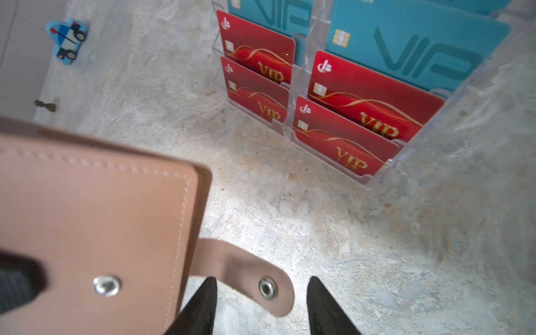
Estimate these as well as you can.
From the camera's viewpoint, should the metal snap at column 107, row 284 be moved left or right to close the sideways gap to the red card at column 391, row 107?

right

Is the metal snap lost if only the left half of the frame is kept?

no

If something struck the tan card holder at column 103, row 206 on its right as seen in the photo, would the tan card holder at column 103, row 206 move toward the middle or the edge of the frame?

the edge

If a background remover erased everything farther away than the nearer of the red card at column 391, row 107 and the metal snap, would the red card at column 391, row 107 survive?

no

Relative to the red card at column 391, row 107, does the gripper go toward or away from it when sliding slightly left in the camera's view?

away from

